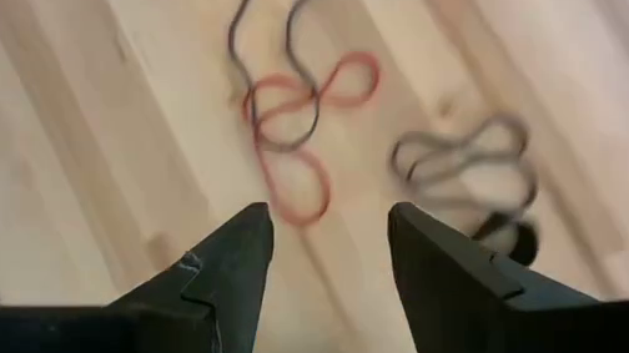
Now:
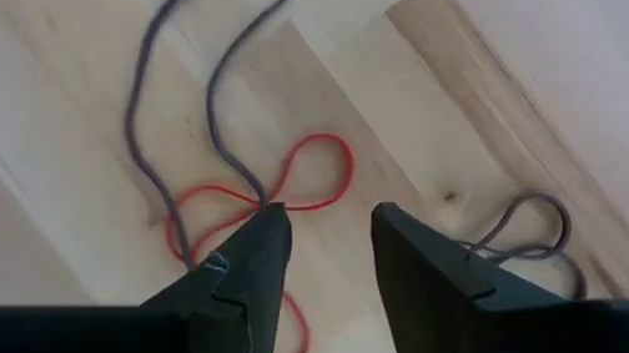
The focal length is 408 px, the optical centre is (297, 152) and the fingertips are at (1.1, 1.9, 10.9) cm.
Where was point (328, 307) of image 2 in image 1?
[347, 178]
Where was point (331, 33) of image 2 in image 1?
out of view
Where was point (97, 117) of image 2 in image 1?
[210, 27]
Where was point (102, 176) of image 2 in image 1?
[205, 64]
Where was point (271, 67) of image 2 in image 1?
[333, 8]
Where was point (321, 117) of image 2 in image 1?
[362, 44]
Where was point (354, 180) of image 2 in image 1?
[378, 91]
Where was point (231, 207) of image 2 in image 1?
[290, 97]
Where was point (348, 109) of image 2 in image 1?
[381, 42]
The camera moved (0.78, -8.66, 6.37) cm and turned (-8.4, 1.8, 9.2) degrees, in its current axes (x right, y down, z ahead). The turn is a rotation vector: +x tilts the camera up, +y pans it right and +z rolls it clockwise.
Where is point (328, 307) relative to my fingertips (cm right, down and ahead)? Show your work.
Match in image 1: (347, 178)
Lens distortion: small
Corrected for the turn = (347, 178) rotated by (8.4, -1.8, -9.2) degrees = (333, 111)
Parallax in y = 111 - 307 = -196 px
Pixels from centre = 111 - 152 = -41 px
Depth = (focal length · move down - pixels from centre · move ahead) / parallax = (408 · (-8.66) - (-41) · 6.37) / (-196) = (-3533.28 - (-261.17)) / (-196) = -3272.11 / (-196) = 16.7 cm
Right of the camera = (x - centre x) · depth / focal length = (328 - 297) · 16.7 / 408 = 1.3 cm
Down from the camera = (y - centre y) · depth / focal length = (307 - 152) · 16.7 / 408 = 6.3 cm
Offset = (right, down, depth) - fingertips = (1.3, 6.3, 16.7) - (1.1, 1.9, 10.9) = (0.2, 4.4, 5.8) cm
If I closed now, would that point be between the fingertips? no
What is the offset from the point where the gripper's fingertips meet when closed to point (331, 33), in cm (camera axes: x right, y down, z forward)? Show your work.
Match in image 1: out of view, so can't triangulate
Depth ≈ 15.8 cm
Right of the camera = (x - centre x) · depth / focal length = (331 - 297) · 15.8 / 408 = 1.3 cm
Down from the camera = (y - centre y) · depth / focal length = (33 - 152) · 15.8 / 408 = -4.6 cm
Offset = (right, down, depth) - fingertips = (1.3, -4.6, 15.8) - (1.1, 1.9, 10.9) = (0.2, -6.5, 4.9) cm
If I closed now, would that point be between the fingertips? no
